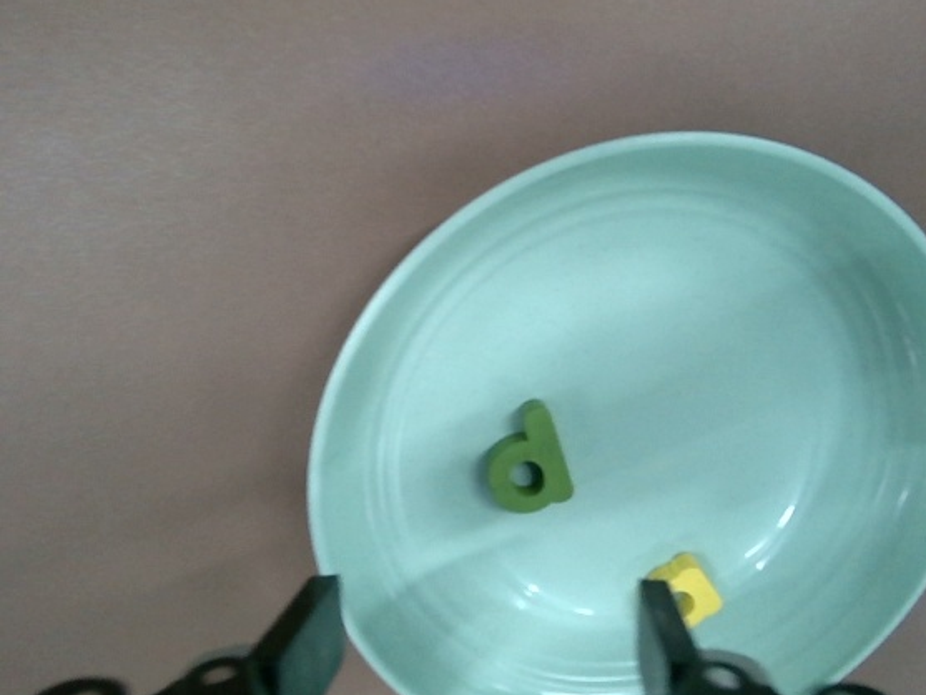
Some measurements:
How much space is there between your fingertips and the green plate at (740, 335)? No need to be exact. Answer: approx. 11 centimetres
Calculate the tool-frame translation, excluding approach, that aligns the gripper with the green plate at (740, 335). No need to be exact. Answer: 7 centimetres to the right and 7 centimetres up
